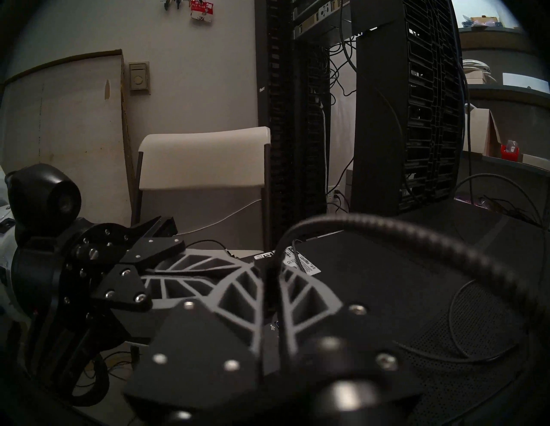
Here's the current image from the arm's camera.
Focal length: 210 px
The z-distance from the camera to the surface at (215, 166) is 28 inches.
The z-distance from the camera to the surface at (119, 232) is 5 inches.
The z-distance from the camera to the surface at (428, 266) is 9 inches.
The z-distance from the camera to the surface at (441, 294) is 7 inches.
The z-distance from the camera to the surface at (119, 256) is 4 inches.
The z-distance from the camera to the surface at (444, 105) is 17 inches.
